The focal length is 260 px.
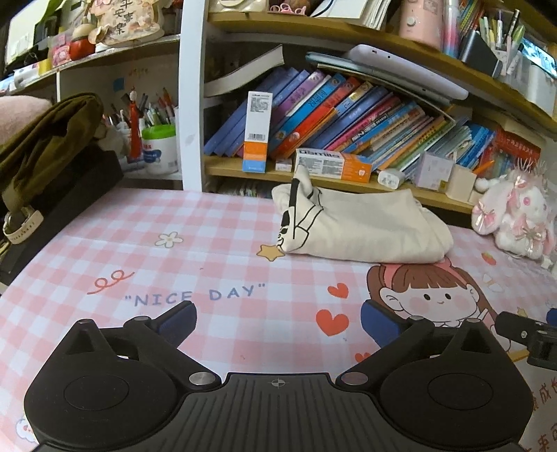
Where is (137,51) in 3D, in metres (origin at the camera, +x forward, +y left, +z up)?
(0.431, 0.339, 0.443)

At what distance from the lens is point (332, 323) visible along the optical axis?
242 mm

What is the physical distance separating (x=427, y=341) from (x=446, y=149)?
542 millimetres

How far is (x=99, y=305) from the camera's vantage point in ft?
0.732

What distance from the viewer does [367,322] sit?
126mm

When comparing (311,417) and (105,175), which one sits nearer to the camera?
(311,417)

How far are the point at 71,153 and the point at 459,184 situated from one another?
0.732 metres

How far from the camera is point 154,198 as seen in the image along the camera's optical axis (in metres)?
0.431

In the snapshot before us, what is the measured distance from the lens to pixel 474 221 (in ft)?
1.429

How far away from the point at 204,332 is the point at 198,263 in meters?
0.100

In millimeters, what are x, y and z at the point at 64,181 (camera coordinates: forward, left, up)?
(337, 386, 100)

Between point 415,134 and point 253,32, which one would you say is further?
point 415,134

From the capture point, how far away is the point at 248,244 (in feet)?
1.111

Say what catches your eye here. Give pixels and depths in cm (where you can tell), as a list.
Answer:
- folded cream garment [362,228]: 31.2 cm
- olive garment [45,145]
- pink checked desk mat [209,243]: 33.3 cm

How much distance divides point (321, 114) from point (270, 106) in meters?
0.118

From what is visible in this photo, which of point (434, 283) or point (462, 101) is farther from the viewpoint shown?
point (462, 101)

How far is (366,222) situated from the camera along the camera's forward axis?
330 mm

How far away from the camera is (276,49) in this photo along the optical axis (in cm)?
36.5
